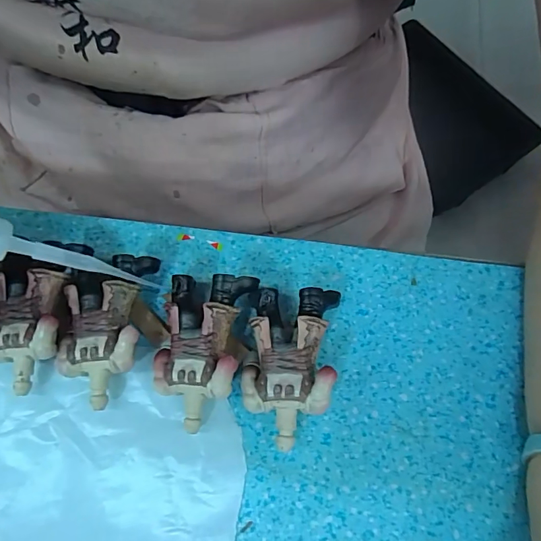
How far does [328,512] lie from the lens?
16.1 centimetres

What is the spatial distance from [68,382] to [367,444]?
0.124 metres

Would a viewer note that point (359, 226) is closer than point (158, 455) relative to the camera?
No

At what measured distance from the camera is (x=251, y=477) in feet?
0.540

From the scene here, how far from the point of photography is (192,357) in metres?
0.164

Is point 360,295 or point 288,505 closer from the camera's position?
point 288,505

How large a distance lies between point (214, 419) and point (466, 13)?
1.336m

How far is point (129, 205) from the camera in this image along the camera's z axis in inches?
12.46

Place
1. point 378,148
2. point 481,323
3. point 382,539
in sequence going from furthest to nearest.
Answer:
point 378,148
point 481,323
point 382,539

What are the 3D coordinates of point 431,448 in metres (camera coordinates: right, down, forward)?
(0.062, 0.069, 0.167)

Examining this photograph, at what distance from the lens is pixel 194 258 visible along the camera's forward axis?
20.1cm

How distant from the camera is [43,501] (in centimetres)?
16.5

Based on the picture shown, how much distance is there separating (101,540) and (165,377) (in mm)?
62

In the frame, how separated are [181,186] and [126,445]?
19.3 cm

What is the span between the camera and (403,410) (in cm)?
17.3

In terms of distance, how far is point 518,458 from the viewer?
16.5 centimetres

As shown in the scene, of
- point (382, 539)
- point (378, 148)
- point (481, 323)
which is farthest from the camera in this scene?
point (378, 148)

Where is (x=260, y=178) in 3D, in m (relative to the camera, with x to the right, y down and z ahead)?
(-0.008, -0.068, 0.321)

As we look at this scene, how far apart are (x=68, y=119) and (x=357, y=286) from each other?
0.246 metres

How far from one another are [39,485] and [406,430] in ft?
0.471

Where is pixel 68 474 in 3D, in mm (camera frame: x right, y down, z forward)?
(-78, 79, 167)

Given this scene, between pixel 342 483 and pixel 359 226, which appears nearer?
pixel 342 483

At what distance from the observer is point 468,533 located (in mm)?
157
